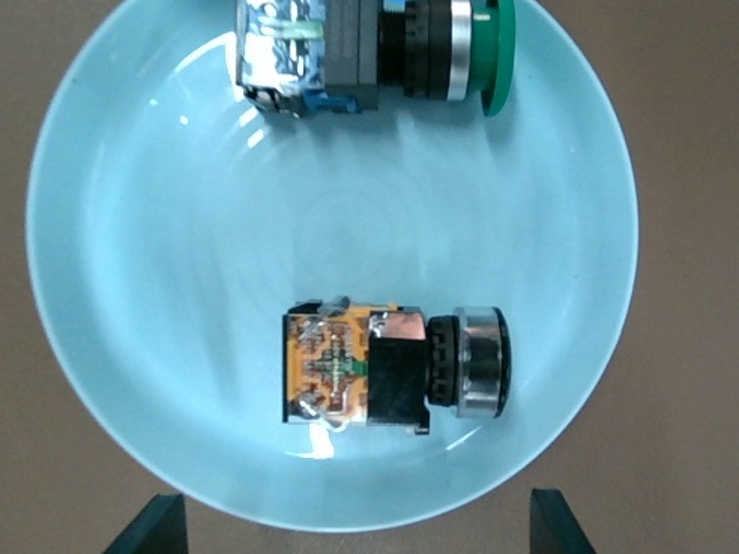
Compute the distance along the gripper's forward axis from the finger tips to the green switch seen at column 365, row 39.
Approximately 0.6 cm.
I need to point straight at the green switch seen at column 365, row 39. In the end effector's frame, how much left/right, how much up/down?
Right 0.1 cm; up 12.9 cm.
